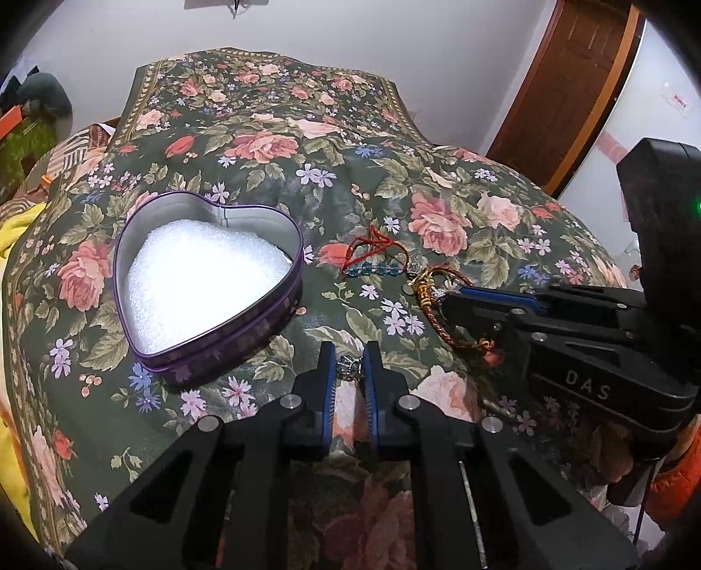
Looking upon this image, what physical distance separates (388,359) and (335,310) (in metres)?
0.039

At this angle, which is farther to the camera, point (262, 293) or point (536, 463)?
point (262, 293)

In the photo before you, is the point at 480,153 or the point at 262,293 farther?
the point at 480,153

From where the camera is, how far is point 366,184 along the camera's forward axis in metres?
0.205

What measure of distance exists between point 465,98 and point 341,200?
6.725 ft

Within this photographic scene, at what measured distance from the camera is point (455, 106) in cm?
156.9

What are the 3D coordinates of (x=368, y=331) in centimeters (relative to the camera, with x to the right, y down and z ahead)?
(0.9, 2.6, 14.3)

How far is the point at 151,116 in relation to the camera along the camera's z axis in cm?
31.1

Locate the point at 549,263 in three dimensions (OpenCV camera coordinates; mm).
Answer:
(154, -15, 168)

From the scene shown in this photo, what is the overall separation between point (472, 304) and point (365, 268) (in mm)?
72

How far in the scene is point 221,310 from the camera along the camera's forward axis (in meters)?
0.107

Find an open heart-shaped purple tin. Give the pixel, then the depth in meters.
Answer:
(210, 289), 0.112 meters

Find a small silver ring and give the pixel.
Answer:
(348,367)

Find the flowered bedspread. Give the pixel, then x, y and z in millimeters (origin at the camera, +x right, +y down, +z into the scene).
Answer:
(272, 184), at (-56, -68, 174)

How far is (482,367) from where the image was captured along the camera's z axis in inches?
5.92

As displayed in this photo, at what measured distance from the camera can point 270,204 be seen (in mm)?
172

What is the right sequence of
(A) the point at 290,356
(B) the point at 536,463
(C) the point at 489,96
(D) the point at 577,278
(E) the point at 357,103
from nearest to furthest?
1. (B) the point at 536,463
2. (A) the point at 290,356
3. (D) the point at 577,278
4. (E) the point at 357,103
5. (C) the point at 489,96

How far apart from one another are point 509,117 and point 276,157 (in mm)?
2271

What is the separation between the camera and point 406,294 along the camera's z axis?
16.8 cm

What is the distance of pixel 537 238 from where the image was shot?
0.184 metres
